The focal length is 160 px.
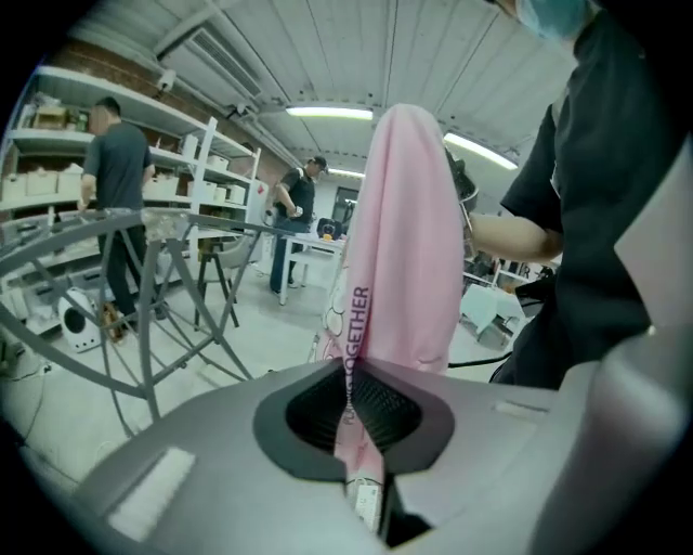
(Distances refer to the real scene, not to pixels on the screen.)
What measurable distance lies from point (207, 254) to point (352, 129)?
10.531 ft

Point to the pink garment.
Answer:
(406, 240)

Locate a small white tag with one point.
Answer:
[367,504]

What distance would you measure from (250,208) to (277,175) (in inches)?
78.55

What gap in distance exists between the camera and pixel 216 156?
4.609 ft

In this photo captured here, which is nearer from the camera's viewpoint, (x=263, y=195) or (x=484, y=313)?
(x=484, y=313)

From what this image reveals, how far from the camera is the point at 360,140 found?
2769 mm

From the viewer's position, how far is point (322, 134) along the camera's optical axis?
2780 millimetres

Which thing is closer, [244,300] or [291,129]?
[244,300]

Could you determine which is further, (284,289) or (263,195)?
(263,195)

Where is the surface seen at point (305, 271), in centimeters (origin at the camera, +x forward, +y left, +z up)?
(230.3, 56.4, 9.3)

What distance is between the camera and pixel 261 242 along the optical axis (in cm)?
300.9

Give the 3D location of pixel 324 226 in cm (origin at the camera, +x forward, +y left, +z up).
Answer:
(166.0, 21.9, 54.5)

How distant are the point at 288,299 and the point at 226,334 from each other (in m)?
0.86

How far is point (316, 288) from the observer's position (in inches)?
94.76

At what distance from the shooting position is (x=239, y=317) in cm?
133.5

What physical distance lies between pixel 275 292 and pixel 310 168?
1.54 meters

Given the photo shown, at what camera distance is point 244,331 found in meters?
1.19

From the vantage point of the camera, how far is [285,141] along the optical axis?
3185 mm
